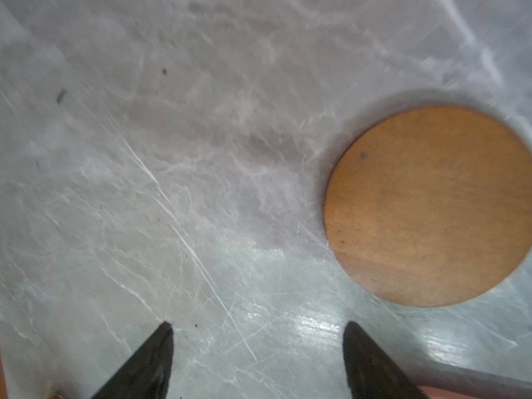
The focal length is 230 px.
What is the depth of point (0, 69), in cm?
18.4
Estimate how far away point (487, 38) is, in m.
0.122
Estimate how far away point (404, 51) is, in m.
0.130
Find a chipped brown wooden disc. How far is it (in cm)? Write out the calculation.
Position in the image: (434, 198)
Opposite edges: (375, 126), (492, 287)
Span in pixels = √((492 − 375)² + (287 − 126)²) = 199 px
Real span ≈ 11.1 cm
Depth = focal length × real span ÷ span in pixels = 230 × 11.1 ÷ 199 = 12.8 cm
